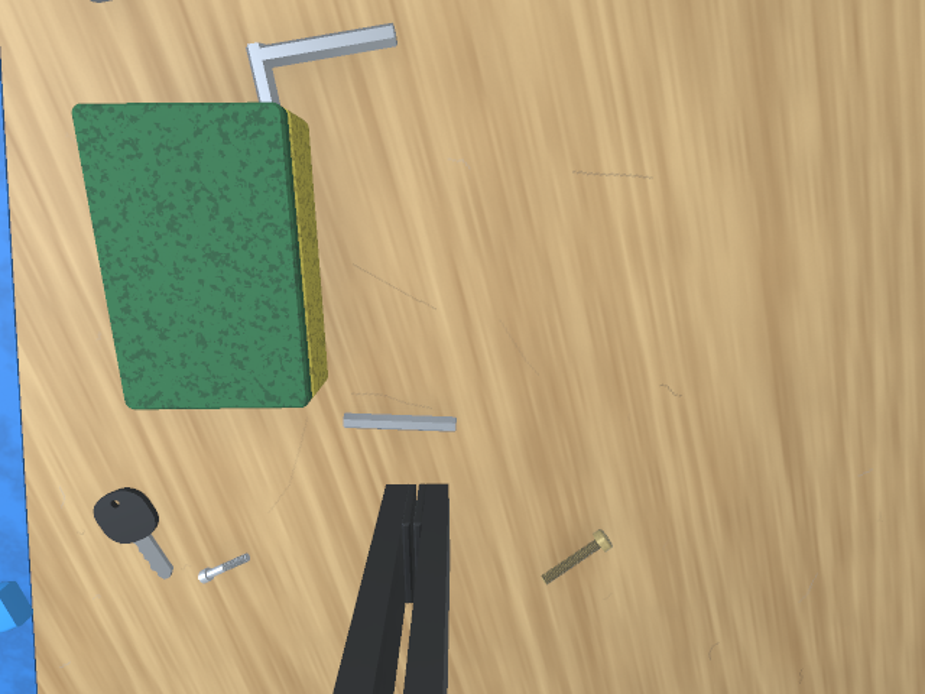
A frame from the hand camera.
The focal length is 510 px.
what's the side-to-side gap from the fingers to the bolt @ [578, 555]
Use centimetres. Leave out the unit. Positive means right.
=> +6.6
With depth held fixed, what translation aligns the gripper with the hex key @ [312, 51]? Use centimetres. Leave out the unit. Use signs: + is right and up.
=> (-4.2, +12.6)
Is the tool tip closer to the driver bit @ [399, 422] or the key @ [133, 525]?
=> driver bit
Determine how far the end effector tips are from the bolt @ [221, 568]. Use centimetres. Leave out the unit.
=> 16.4
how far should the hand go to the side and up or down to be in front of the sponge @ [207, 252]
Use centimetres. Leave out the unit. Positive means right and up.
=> (-7.6, +5.8)
